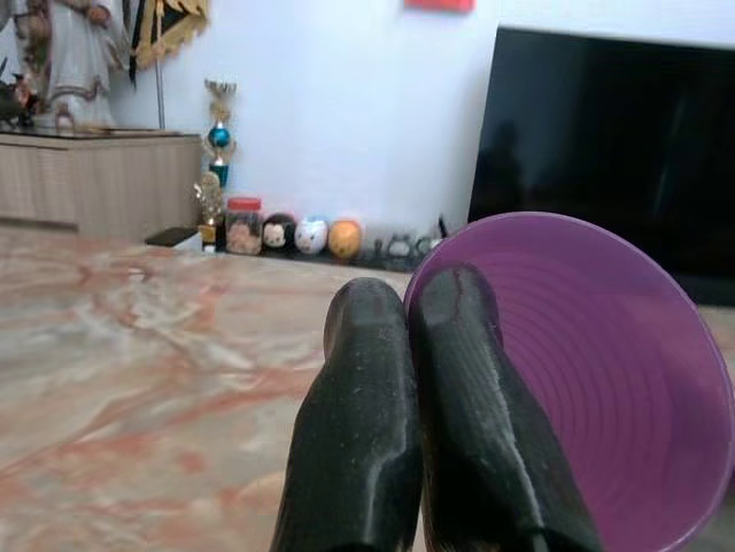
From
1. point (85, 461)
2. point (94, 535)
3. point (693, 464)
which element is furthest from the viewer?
point (85, 461)

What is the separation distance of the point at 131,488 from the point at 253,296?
0.36 meters

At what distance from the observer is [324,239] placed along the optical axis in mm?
1442

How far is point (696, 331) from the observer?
0.351 feet

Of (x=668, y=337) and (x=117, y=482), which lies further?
(x=117, y=482)

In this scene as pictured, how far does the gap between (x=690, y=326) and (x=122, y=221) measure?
1184 millimetres

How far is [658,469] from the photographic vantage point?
0.10 metres

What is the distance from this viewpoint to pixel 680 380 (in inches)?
4.25

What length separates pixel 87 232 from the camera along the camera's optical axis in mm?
970

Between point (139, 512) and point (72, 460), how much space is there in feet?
0.25

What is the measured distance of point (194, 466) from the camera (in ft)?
1.07

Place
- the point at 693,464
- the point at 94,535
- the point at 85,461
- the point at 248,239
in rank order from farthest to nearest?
the point at 248,239
the point at 85,461
the point at 94,535
the point at 693,464

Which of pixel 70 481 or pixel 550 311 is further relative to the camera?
pixel 70 481

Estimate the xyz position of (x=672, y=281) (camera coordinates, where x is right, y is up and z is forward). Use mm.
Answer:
(73, -1, 111)

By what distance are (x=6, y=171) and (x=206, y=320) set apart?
2.256ft

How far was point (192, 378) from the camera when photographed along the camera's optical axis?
0.43m

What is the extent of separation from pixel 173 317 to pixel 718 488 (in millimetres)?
553

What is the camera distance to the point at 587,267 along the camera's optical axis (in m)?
0.12

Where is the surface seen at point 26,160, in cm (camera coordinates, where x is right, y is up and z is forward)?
(-67.2, 22.6, 90.6)

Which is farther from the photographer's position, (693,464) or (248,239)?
(248,239)

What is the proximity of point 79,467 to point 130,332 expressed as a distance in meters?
0.22

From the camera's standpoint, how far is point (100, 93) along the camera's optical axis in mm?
1315

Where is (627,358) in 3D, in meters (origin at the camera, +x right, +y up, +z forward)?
(0.067, -0.021, 0.119)
